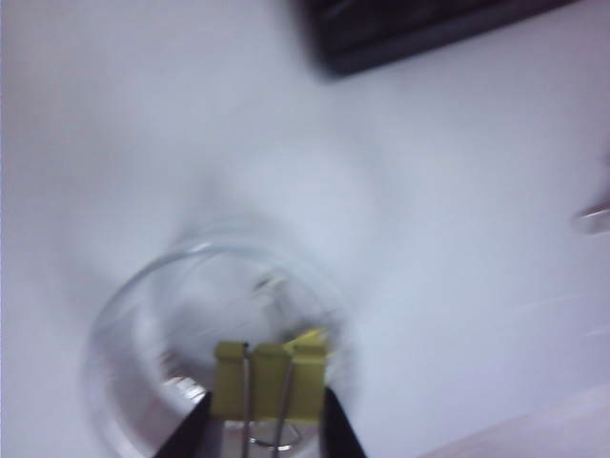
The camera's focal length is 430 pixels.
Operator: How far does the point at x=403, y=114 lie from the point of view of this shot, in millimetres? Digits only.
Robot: 205
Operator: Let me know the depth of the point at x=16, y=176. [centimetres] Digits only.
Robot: 20.3
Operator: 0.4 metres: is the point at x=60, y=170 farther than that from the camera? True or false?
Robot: false
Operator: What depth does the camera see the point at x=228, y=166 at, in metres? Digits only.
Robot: 0.206
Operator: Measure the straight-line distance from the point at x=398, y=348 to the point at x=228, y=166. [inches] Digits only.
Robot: 5.0
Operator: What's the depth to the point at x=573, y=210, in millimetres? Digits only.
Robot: 215
